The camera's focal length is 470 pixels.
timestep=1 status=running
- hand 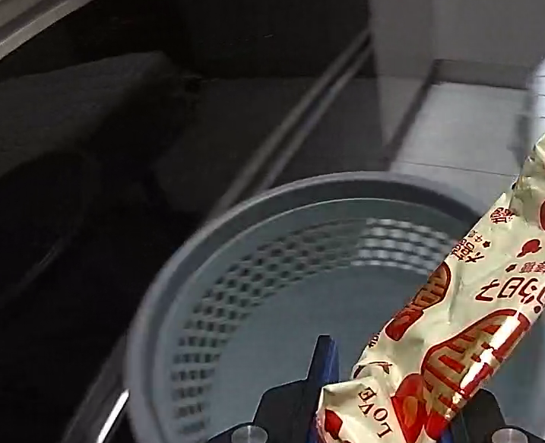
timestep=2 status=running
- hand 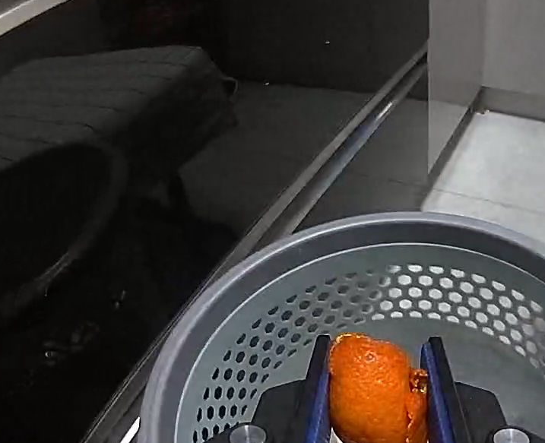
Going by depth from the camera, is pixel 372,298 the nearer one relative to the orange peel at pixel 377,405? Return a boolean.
False

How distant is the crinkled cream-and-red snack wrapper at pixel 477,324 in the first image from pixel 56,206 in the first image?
Around 31.1 cm.

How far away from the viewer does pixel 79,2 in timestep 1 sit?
Around 29.3 cm.

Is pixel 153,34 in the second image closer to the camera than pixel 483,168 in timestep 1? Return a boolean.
True

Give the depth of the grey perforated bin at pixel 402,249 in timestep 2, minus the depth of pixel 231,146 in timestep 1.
-20.1 cm.

